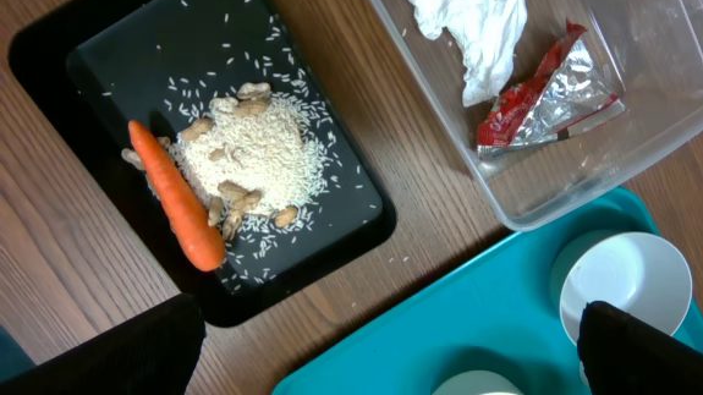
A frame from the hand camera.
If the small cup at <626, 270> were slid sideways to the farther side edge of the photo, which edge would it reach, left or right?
Left

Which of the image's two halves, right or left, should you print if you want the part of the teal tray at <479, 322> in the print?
Right

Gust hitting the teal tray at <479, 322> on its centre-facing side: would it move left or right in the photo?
Right

